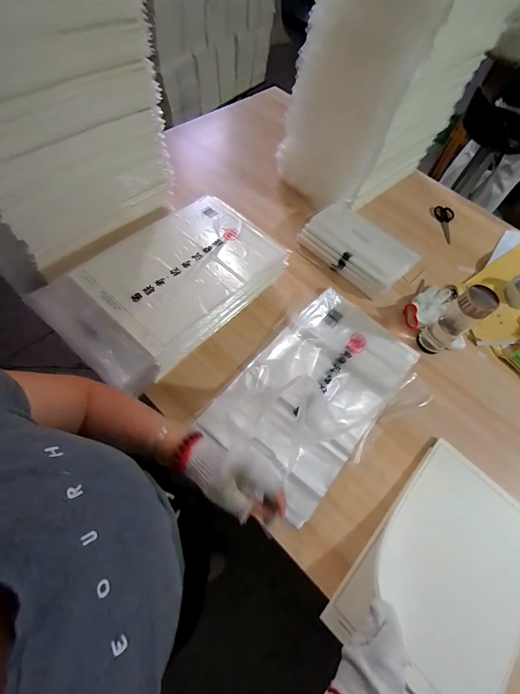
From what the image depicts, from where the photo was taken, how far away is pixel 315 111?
84.7 centimetres

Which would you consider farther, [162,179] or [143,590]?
[162,179]

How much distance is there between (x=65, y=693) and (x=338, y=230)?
916mm

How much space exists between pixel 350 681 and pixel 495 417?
0.574m

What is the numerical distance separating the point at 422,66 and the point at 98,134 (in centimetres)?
67.7

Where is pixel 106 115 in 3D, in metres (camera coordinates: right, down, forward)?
(-0.303, -0.456, 0.605)

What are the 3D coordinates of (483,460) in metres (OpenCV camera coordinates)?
(0.461, 0.234, 0.633)

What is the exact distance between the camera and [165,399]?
0.639 meters

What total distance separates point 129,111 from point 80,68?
124 millimetres

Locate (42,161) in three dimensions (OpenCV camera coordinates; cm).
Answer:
(-41.6, -35.6, 58.8)

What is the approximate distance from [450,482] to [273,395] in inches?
15.35

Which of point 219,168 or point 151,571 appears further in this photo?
point 219,168

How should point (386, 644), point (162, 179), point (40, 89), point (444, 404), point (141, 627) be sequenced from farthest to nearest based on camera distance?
1. point (162, 179)
2. point (444, 404)
3. point (40, 89)
4. point (386, 644)
5. point (141, 627)

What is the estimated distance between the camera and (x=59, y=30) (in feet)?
1.591

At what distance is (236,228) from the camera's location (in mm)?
728

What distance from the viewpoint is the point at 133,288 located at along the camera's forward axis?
61.0cm

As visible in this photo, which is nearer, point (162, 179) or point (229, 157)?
point (162, 179)

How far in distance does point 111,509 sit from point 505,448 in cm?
75.8

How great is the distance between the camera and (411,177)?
111.1 centimetres

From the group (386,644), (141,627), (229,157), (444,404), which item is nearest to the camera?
(141,627)

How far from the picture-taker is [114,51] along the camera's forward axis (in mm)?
539

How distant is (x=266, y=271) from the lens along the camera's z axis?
0.699 metres

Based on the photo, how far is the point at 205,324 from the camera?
63.0cm
